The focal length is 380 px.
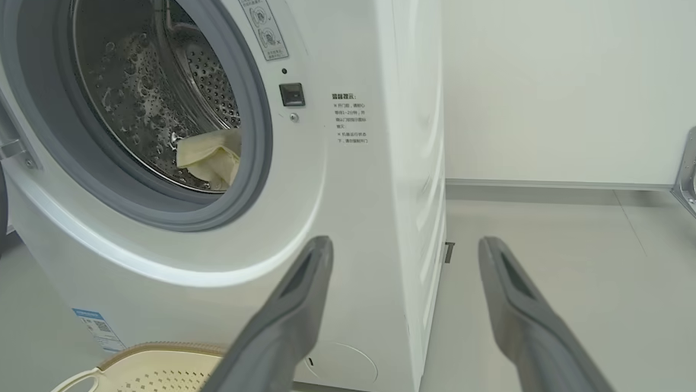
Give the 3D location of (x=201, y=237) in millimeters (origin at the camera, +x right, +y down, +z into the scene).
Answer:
(-180, 53, 483)

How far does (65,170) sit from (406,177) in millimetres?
427

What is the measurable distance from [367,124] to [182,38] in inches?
22.39

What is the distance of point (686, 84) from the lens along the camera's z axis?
0.771m

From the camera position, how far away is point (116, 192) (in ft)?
1.685

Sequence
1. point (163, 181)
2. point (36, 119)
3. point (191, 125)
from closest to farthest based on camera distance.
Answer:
1. point (36, 119)
2. point (163, 181)
3. point (191, 125)

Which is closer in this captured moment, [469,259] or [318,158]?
[318,158]

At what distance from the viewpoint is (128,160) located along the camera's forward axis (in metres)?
0.561

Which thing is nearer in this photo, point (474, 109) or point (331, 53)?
point (331, 53)

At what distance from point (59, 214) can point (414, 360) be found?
0.512 metres

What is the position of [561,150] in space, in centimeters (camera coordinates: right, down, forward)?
(53.4, -11.7, 90.6)

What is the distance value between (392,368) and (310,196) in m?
0.263

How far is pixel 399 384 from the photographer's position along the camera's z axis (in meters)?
0.491

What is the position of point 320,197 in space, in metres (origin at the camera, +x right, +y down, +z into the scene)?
(-0.027, 0.002, 0.379)

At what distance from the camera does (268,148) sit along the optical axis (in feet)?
1.294

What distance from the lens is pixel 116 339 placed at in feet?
2.059

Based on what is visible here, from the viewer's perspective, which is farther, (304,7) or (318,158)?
(318,158)

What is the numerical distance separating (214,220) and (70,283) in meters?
0.311

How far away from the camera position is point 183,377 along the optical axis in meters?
0.529

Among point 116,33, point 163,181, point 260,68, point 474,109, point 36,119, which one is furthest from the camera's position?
point 474,109

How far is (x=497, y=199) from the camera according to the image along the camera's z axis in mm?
1055

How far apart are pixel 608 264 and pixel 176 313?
82.2 cm

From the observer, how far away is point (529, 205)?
3.268ft
